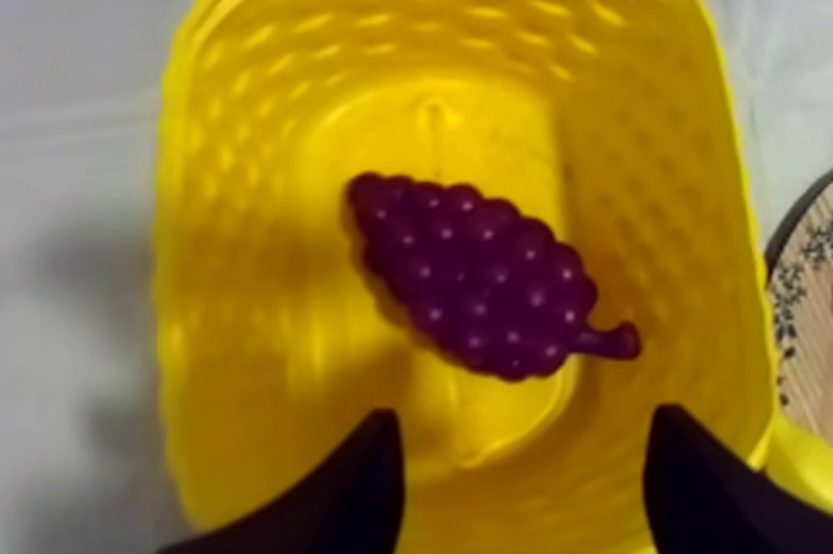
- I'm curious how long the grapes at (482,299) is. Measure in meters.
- Approximately 0.117 m
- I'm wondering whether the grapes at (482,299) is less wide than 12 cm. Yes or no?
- Yes
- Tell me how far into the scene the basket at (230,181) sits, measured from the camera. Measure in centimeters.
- Approximately 23.1 cm
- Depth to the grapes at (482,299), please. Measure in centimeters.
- Approximately 25.1 cm
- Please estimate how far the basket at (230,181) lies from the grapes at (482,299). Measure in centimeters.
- Approximately 10.8 cm
